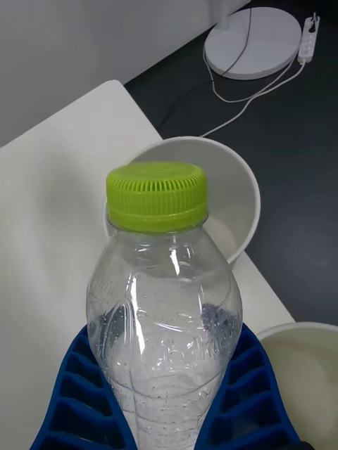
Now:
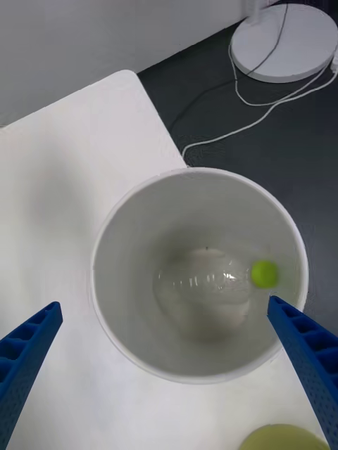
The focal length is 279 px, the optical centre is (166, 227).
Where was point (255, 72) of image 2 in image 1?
[229, 71]
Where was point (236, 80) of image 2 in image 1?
[212, 81]
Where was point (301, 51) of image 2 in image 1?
[269, 48]
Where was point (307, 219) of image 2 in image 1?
[292, 198]
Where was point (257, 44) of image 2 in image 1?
[228, 47]
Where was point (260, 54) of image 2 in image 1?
[232, 55]
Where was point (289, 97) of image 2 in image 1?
[263, 91]
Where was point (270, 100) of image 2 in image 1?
[246, 96]
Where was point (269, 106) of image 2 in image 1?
[246, 101]
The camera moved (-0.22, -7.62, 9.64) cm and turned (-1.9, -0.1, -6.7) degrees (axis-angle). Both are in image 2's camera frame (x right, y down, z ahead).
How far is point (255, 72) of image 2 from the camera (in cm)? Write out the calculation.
Same point in image 1: (229, 71)
Lens distortion: small
Corrected for the turn = (229, 71) rotated by (1.9, 0.1, 6.7) degrees = (249, 67)
Disparity in x = 249 - 255 = -6 px, too small to triangulate
Depth by eye ≈ 154.7 cm
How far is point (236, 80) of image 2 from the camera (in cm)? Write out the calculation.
Same point in image 1: (212, 81)
Lens distortion: small
Corrected for the turn = (212, 81) rotated by (1.9, 0.1, 6.7) degrees = (231, 76)
Disparity in x = 231 - 236 = -5 px, too small to triangulate
Depth by eye ≈ 160.8 cm
